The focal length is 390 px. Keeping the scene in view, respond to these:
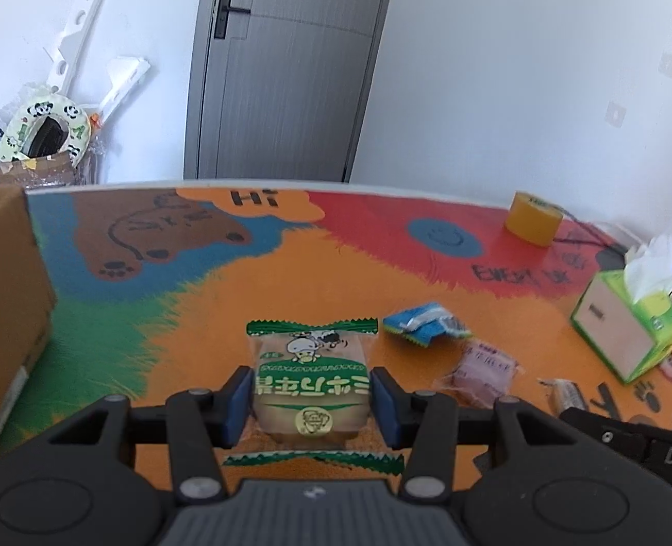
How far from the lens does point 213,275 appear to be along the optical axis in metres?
0.281

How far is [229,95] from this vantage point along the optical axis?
1.574 m

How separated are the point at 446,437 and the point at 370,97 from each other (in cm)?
191.5

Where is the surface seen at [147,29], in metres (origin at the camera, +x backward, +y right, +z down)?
(-1.255, -0.786, -1.056)

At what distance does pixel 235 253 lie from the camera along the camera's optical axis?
313mm

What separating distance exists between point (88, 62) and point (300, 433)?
1.800m

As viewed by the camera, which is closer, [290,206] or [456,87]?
[290,206]

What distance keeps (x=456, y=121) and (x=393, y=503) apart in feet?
4.358

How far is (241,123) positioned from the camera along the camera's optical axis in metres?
1.675

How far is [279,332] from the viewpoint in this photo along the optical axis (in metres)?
0.153

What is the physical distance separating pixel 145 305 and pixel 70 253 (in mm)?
104

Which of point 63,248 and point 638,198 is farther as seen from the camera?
point 638,198

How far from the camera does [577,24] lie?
0.676 metres

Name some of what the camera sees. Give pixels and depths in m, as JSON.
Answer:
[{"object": "desk", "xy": [215, 301], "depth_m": 0.257}, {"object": "green-wrapped cake", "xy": [311, 378], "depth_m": 0.132}]

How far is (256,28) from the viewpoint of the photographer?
143.2 cm

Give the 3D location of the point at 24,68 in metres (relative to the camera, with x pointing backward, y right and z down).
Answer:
(-1.090, -1.348, -0.929)

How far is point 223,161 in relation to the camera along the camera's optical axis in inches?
69.03

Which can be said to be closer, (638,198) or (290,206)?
(290,206)
